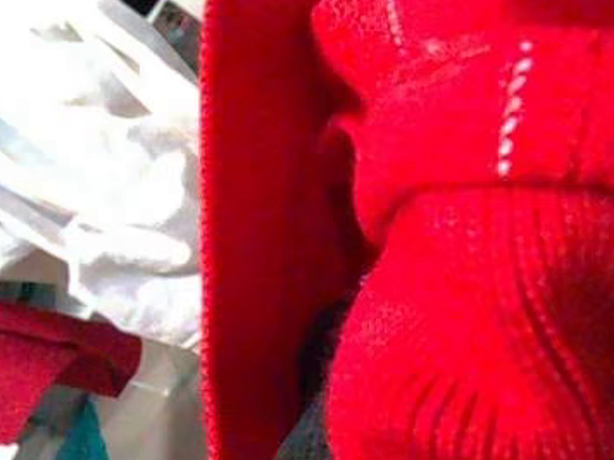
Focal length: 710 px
<question>Could you check which is nearer to the camera, the knit cloth at pixel (x=533, y=310) or the surface at (x=62, y=9)?</question>
<answer>the knit cloth at pixel (x=533, y=310)</answer>
<question>How far is the surface at (x=294, y=24) from where the picture was taken? I need it in cm.</question>
<answer>about 7.6 cm</answer>
<question>At what distance from the camera does the surface at (x=580, y=297) appear? I need it in cm.</question>
<answer>about 4.7 cm</answer>
<question>Tell me if the surface at (x=6, y=61) is farther away than the surface at (x=223, y=150). True or false?</question>
<answer>true</answer>
